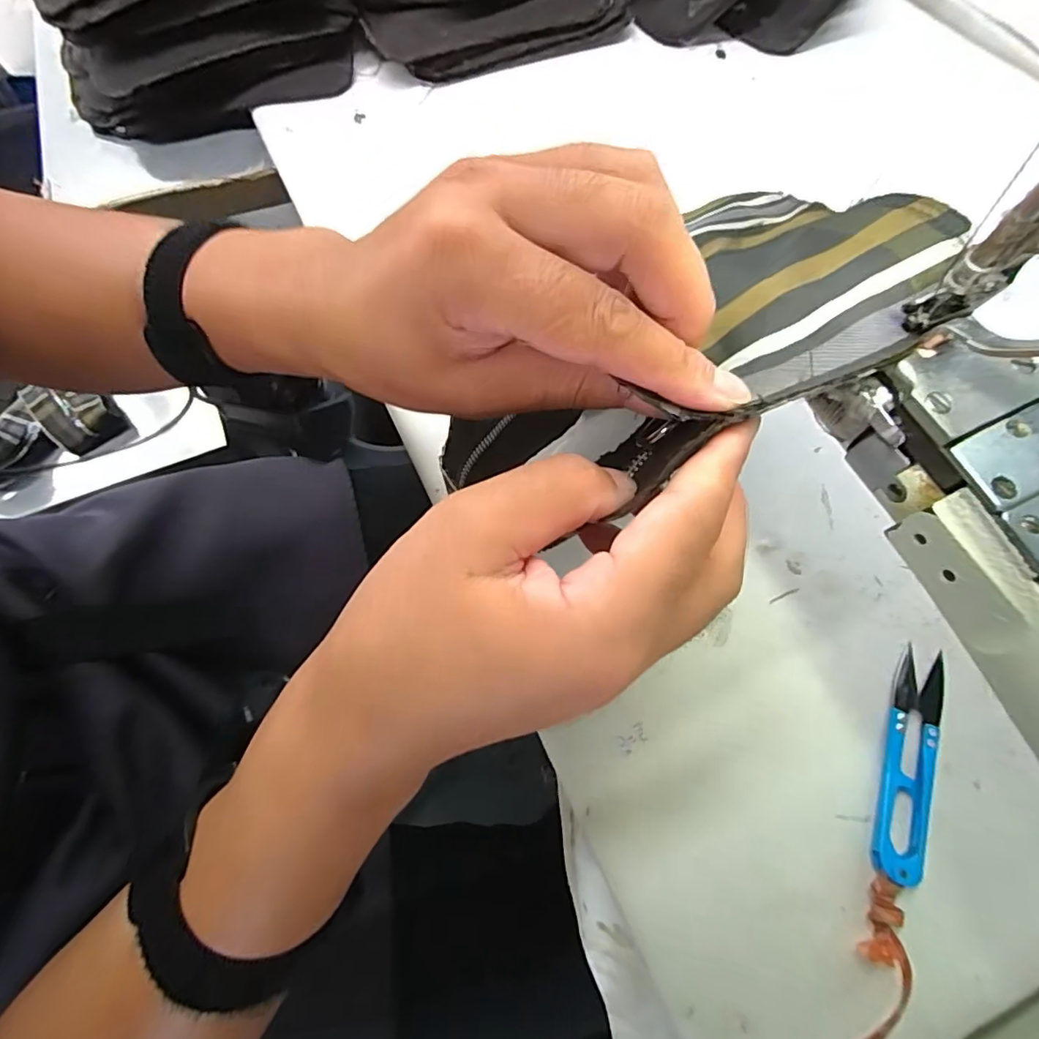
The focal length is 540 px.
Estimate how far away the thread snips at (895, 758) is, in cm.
23.9
